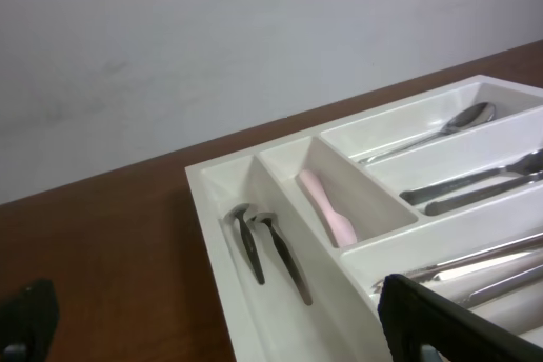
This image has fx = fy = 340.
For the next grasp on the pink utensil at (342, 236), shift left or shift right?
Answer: Right
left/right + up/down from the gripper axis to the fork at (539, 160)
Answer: 33.4cm to the right / 7.2cm down
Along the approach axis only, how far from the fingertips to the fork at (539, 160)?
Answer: About 25.5cm
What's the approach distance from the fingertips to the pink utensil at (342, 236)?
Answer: About 20.7cm
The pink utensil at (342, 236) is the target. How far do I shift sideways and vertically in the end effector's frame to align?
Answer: 12.1cm to the right / 13.3cm down
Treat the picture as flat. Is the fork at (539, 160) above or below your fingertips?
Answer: Above
